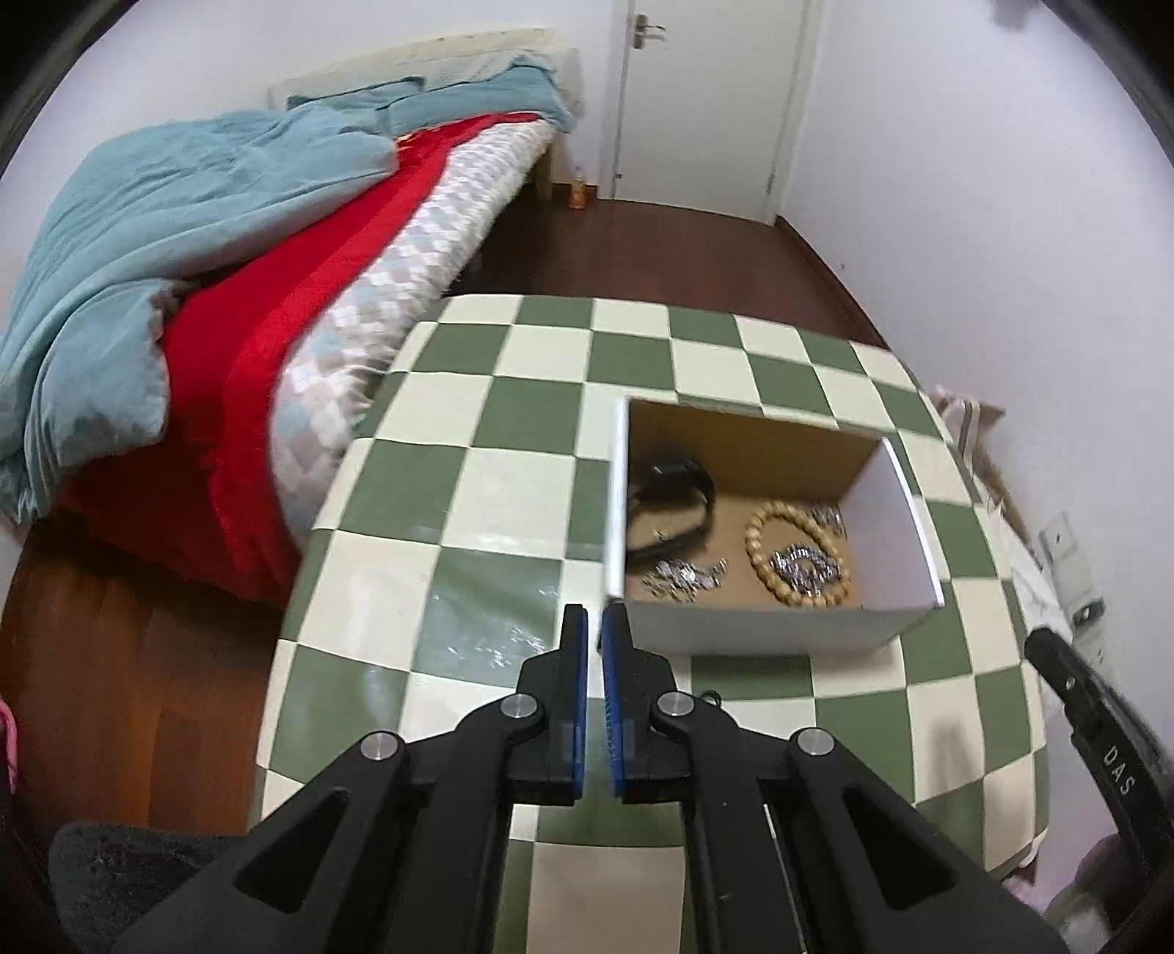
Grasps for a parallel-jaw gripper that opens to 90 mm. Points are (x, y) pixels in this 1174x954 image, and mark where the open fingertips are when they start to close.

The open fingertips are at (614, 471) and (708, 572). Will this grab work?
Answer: No

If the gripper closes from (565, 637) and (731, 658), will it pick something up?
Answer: No

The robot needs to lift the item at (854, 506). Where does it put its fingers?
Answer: [[587, 509], [728, 529]]

